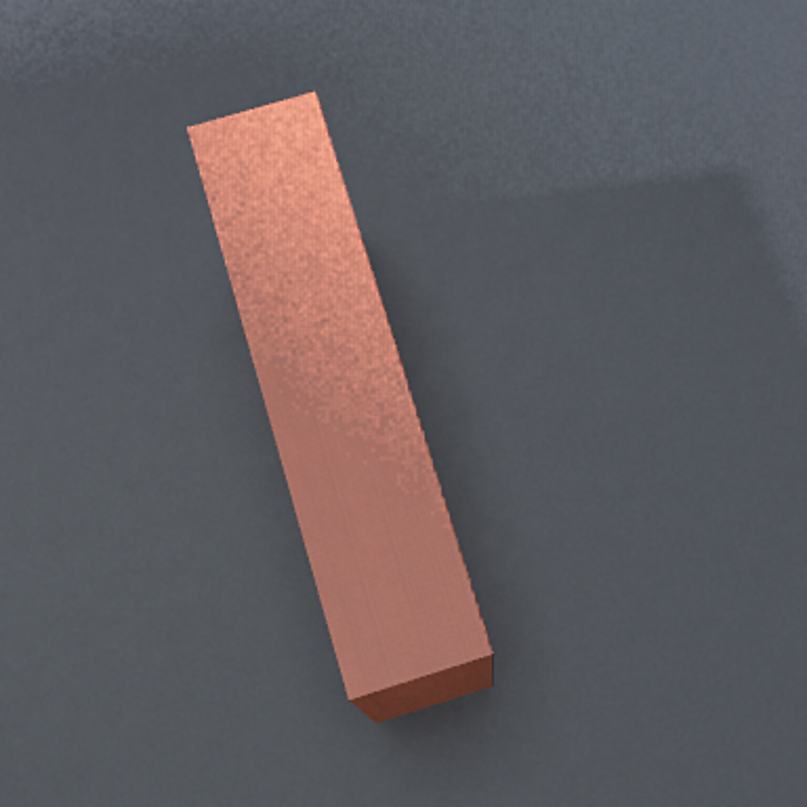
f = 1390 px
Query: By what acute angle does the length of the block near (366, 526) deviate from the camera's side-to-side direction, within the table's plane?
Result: 73°
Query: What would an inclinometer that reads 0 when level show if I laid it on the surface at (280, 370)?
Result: 0°
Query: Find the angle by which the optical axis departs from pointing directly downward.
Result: 17°
